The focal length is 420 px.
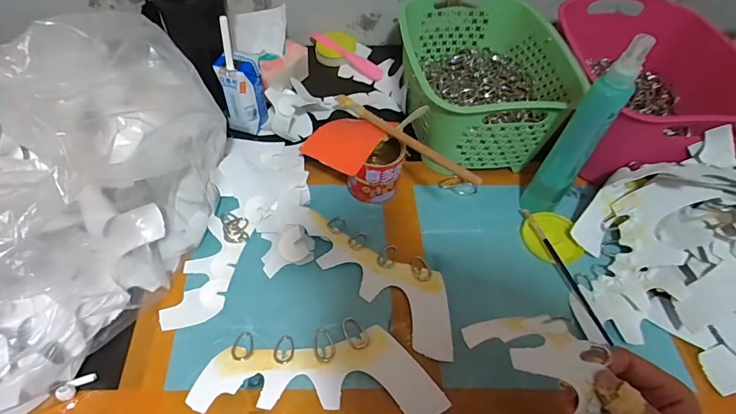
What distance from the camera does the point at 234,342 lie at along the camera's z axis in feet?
1.306

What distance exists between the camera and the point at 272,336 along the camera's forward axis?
406 millimetres

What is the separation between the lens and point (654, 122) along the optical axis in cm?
47.4

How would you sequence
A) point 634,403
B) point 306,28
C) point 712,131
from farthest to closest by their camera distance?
point 306,28 → point 712,131 → point 634,403

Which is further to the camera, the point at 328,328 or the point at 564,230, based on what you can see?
the point at 564,230

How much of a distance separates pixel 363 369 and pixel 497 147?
11.82 inches

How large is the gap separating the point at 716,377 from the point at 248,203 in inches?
20.07

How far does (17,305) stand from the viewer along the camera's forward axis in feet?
1.188

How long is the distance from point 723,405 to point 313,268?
15.98 inches

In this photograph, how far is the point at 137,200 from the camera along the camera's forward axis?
407mm

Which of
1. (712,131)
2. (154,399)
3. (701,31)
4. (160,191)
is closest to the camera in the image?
(154,399)

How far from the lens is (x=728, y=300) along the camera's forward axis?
0.434m

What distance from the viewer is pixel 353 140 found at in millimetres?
483

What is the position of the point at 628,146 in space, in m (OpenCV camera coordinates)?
(0.294, -0.069, 0.504)

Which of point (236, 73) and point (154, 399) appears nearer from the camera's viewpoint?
point (154, 399)

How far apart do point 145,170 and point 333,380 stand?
0.279 metres

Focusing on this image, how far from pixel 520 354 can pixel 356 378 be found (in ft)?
0.514

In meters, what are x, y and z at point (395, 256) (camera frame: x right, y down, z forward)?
(0.029, 0.056, 0.475)

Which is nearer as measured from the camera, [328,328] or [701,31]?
[328,328]

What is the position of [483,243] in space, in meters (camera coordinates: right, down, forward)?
(0.132, 0.043, 0.500)

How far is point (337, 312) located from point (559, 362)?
8.15 inches

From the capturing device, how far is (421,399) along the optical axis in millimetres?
378

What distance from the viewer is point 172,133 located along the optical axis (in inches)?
16.39
